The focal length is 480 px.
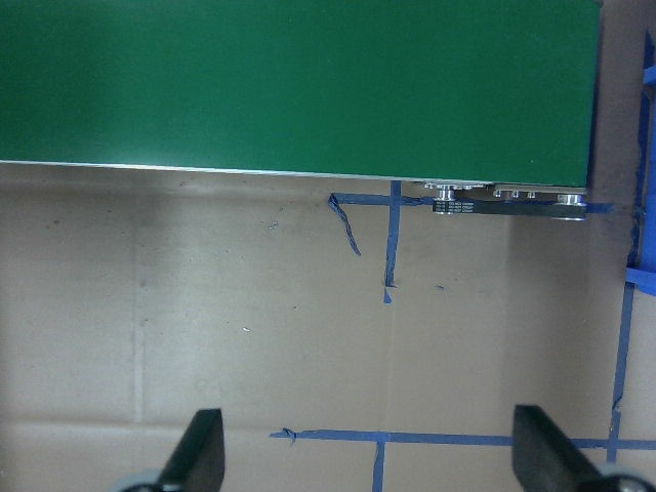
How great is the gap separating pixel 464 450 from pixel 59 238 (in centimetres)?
45.8

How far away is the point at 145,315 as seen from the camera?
474mm

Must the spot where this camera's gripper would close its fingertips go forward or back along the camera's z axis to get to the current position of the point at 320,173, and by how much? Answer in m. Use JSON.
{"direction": "forward", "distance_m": 0.231}

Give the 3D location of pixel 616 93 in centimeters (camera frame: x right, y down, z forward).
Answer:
(27.6, -14.7, 45.7)

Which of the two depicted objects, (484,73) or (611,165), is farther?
(611,165)

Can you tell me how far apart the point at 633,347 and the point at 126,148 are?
51.5cm

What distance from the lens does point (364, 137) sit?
0.390 meters

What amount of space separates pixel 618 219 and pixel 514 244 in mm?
105

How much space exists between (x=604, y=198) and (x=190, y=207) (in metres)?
0.405

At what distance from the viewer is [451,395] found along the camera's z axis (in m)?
0.482

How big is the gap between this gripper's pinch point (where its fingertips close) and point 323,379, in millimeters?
330

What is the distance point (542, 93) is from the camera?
0.389 meters

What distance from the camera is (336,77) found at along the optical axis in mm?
387

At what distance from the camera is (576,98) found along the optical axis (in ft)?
1.278

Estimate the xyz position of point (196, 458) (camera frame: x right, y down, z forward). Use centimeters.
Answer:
(-3.3, 5.2, 11.7)

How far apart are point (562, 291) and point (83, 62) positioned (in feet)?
1.577

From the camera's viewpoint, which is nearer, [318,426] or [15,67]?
[15,67]

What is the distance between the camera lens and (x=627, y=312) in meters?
0.476

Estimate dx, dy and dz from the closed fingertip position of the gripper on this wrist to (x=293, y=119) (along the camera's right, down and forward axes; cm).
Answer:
(-4.2, -16.1, 22.9)

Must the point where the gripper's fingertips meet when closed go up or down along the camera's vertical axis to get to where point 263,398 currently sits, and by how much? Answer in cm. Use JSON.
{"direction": "down", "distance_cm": 9.6}

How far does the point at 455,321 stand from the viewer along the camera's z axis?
476 mm

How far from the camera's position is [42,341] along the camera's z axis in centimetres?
47.6

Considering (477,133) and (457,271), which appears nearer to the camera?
(477,133)

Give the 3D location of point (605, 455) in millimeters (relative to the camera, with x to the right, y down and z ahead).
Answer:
(284, 216, 489)

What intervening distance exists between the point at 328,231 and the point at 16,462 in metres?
0.400
